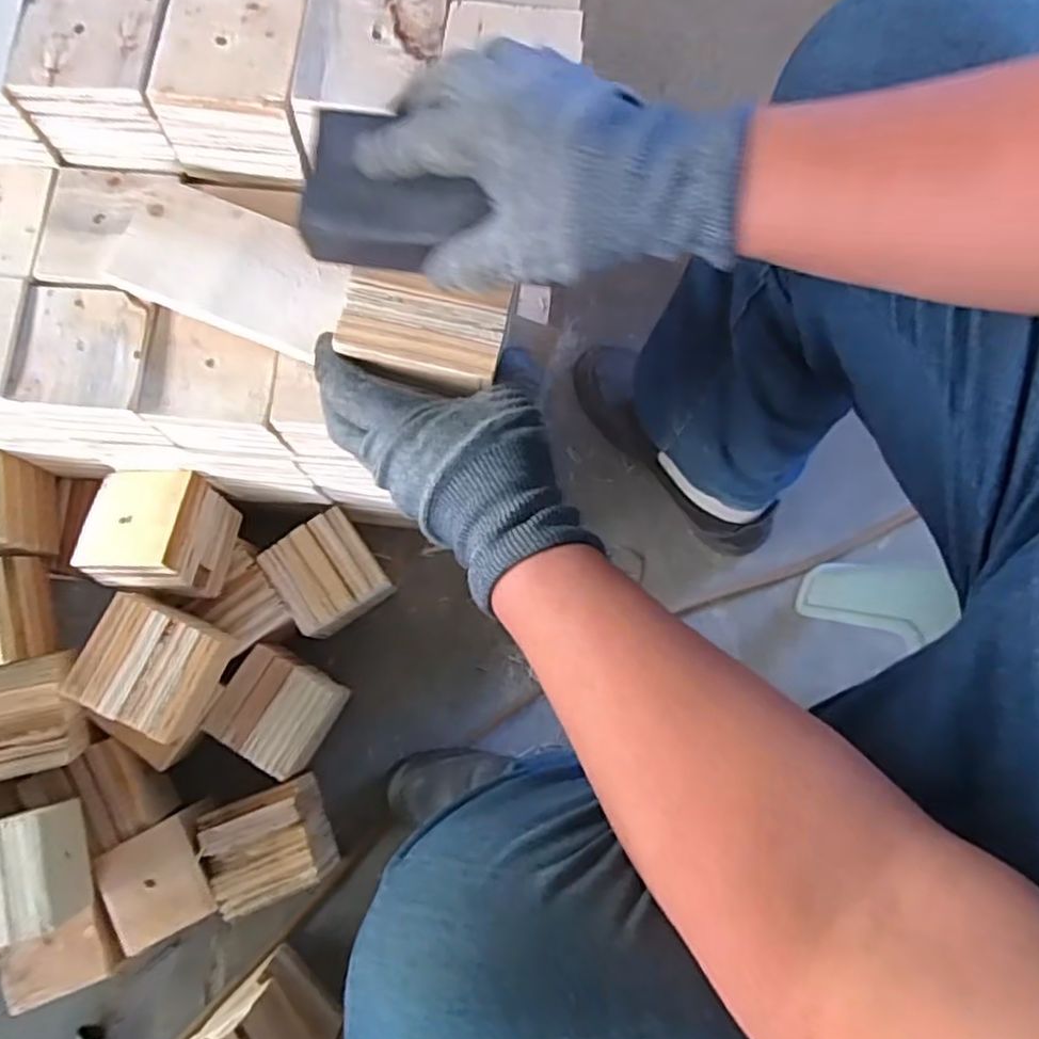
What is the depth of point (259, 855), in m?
0.652
